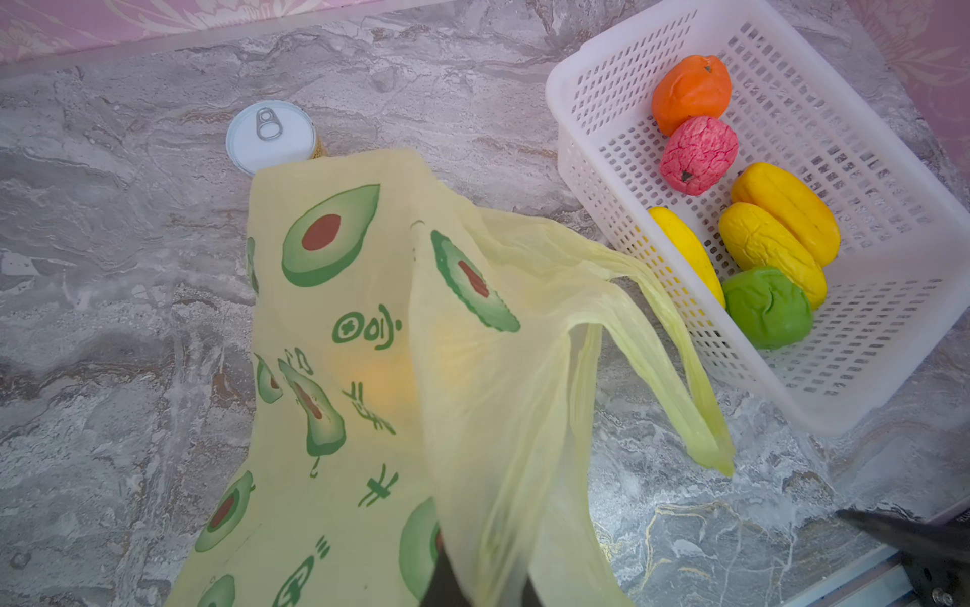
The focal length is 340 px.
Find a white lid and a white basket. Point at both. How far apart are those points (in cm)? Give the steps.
White lid: at (257, 153), depth ≈ 29.9 cm
White basket: at (803, 123), depth ≈ 34.6 cm
Difference across the image ≈ 52.8 cm
Depth difference = 34.6 − 29.9 = 4.7 cm
Total distance = √(difference across the image² + depth difference²) = √(52.8² + 4.7²) = 53.0 cm
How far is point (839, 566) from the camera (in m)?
0.32
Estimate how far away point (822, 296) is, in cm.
33.5
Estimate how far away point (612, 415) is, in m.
0.34
